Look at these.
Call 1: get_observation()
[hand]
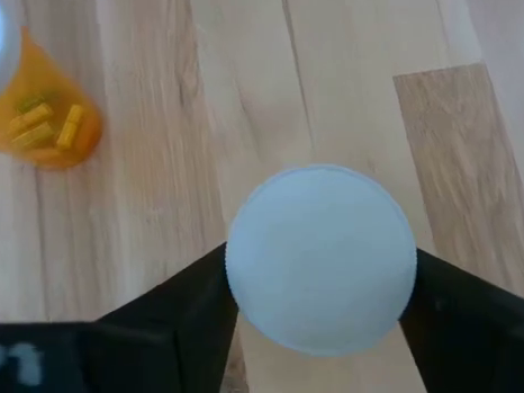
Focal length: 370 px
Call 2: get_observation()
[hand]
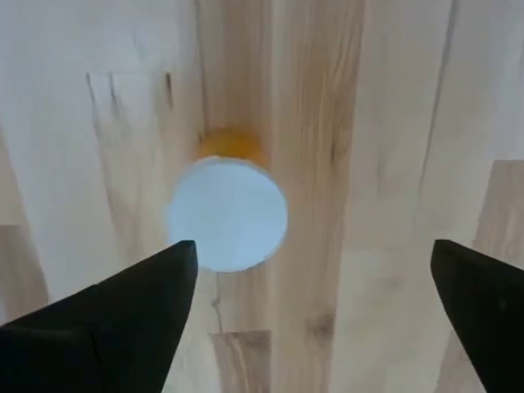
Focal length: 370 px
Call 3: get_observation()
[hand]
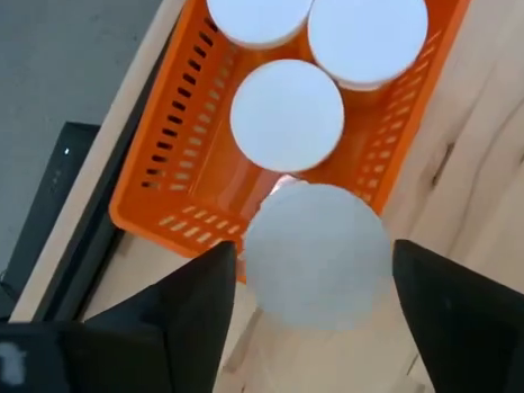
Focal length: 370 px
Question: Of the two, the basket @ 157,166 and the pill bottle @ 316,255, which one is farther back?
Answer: basket

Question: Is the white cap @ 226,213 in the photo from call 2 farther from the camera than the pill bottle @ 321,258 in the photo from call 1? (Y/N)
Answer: Y

